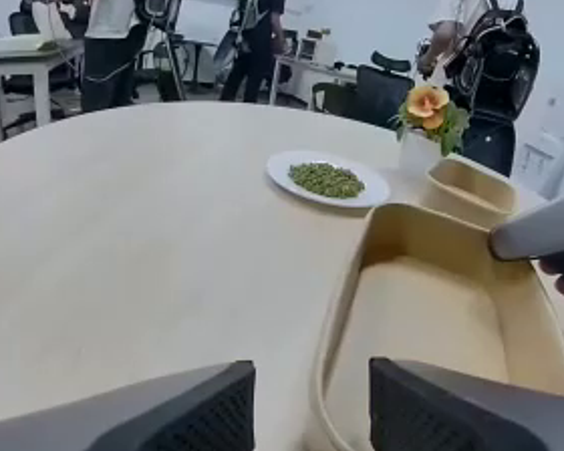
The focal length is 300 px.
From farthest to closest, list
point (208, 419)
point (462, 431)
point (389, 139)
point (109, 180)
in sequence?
point (389, 139)
point (109, 180)
point (208, 419)
point (462, 431)

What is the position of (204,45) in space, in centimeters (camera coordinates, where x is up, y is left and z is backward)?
(247.3, 110.6, -376.6)

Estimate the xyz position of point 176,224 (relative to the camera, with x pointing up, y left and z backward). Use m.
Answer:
(0.000, 0.089, -0.250)

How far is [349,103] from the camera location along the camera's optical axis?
2.464m

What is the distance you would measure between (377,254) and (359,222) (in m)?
0.077

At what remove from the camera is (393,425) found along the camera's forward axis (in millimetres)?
80

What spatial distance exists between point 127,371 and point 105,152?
11.83 inches

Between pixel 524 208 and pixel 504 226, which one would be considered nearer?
pixel 504 226

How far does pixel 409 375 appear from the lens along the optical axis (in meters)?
0.080

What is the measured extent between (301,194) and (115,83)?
1.418m

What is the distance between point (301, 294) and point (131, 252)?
126mm

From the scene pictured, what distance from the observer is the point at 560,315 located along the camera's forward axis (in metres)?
0.215

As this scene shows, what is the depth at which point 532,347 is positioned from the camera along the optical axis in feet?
0.418

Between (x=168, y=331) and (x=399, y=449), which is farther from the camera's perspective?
(x=168, y=331)

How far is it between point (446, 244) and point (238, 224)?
0.573 ft

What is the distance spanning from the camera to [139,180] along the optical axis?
303 millimetres

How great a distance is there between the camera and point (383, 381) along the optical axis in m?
0.089

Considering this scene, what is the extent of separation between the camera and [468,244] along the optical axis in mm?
214

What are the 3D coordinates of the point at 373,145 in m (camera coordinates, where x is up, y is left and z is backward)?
(0.159, -0.182, -0.576)

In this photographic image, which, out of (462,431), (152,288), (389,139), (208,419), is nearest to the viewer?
(462,431)

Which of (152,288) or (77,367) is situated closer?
(77,367)

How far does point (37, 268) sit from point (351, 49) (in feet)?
13.557

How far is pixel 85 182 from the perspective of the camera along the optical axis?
0.281m
